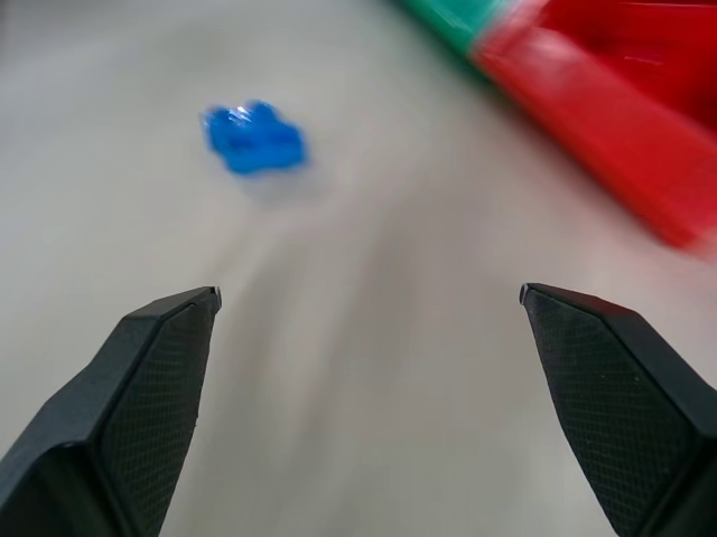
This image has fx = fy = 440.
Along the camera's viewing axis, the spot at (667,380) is 6 cm out.
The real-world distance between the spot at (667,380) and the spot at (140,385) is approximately 8 cm.
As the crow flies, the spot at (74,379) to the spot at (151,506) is 2 cm.
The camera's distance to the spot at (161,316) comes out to 8 cm.
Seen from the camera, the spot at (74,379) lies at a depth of 6 cm.
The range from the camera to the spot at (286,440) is 13 cm.
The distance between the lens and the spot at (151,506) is 7 cm.
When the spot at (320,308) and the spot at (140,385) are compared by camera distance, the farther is the spot at (320,308).
